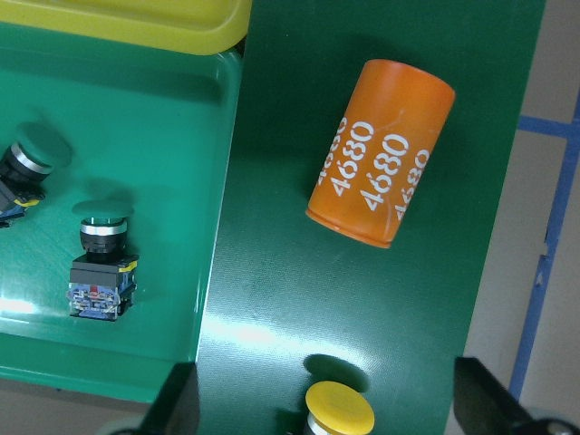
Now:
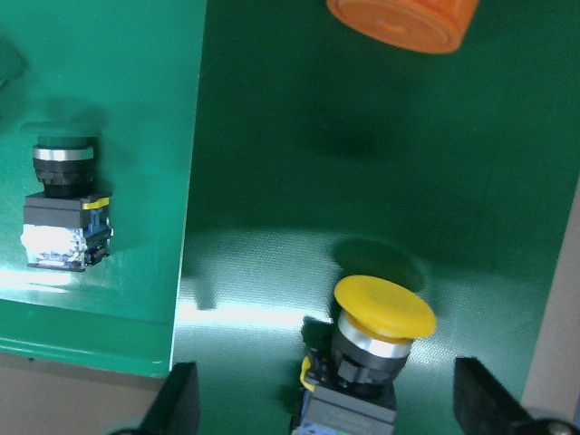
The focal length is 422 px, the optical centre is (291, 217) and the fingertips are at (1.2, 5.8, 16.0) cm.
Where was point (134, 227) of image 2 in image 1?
[154, 283]
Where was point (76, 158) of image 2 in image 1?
[114, 232]
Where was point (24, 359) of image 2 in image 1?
[52, 389]
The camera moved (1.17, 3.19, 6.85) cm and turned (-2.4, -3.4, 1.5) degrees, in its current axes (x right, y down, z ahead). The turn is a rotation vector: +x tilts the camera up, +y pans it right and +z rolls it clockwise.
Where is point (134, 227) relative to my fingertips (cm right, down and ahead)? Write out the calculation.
Match in image 1: (154, 283)
Lens distortion: small
Corrected for the turn = (154, 283) rotated by (2.4, 3.4, -1.5) degrees = (183, 267)
Parallax in x = 183 − 134 = 49 px
Pixels from centre = 183 − 291 = -108 px
Depth = (focal length × move right − pixels from centre × move ahead) / parallax = (422 × 1.17 − (-108) × 6.85) / 49 = (493.74 − (-739.8)) / 49 = 1233.54 / 49 = 25.2 cm
Right of the camera = (x − centre x) × depth / focal length = (134 − 291) × 25.2 / 422 = -9.4 cm
Down from the camera = (y − centre y) × depth / focal length = (227 − 217) × 25.2 / 422 = 0.6 cm
From the fingertips = (right, down, depth) − fingertips = (-9.4, 0.6, 25.2) − (1.2, 5.8, 16.0) = (-10.6, -5.2, 9.2) cm
Between the fingers? no
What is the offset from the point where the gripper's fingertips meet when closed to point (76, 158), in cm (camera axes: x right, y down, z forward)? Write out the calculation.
Match in image 1: (114, 232)
Lens distortion: small
Corrected for the turn = (114, 232) rotated by (2.4, 3.4, -1.5) degrees = (143, 218)
Parallax in x = 143 − 76 = 67 px
Pixels from centre = 143 − 291 = -148 px
Depth = (focal length × move right − pixels from centre × move ahead) / parallax = (422 × 1.17 − (-148) × 6.85) / 67 = (493.74 − (-1013.8)) / 67 = 1507.54 / 67 = 22.5 cm
Right of the camera = (x − centre x) × depth / focal length = (76 − 291) × 22.5 / 422 = -11.5 cm
Down from the camera = (y − centre y) × depth / focal length = (158 − 217) × 22.5 / 422 = -3.1 cm
From the fingertips = (right, down, depth) − fingertips = (-11.5, -3.1, 22.5) − (1.2, 5.8, 16.0) = (-12.7, -8.9, 6.5) cm
Between the fingers? no
